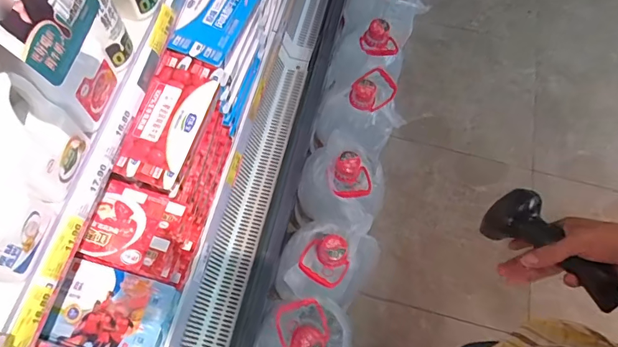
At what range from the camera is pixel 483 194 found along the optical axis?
4.962 feet

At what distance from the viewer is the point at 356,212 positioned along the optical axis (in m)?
1.125

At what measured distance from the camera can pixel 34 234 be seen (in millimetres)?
526

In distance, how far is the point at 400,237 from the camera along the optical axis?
1.426m

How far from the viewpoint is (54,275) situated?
0.571 meters

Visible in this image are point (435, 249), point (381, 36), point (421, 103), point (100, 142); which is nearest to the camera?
point (100, 142)

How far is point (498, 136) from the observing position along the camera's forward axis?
1.592 metres

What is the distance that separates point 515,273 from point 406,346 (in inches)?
36.24

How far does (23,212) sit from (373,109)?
89.4 cm

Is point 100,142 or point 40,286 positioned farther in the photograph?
point 100,142

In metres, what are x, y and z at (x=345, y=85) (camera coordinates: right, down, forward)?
(0.113, -0.278, 1.325)

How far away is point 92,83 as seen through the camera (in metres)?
0.575

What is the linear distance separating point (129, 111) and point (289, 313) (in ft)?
1.832

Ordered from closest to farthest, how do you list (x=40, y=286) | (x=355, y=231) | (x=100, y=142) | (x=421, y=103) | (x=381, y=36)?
(x=40, y=286)
(x=100, y=142)
(x=355, y=231)
(x=381, y=36)
(x=421, y=103)

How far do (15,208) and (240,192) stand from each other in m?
0.638

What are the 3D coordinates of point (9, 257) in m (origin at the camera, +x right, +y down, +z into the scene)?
(-0.362, 0.101, 0.491)

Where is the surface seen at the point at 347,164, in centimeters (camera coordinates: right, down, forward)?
(9.8, -2.3, 107.6)

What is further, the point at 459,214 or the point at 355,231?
the point at 459,214

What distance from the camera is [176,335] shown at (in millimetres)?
1088

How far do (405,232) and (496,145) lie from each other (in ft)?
1.616

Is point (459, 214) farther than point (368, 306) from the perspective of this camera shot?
Yes

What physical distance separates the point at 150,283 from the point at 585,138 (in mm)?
1563

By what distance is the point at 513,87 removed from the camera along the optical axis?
1727mm
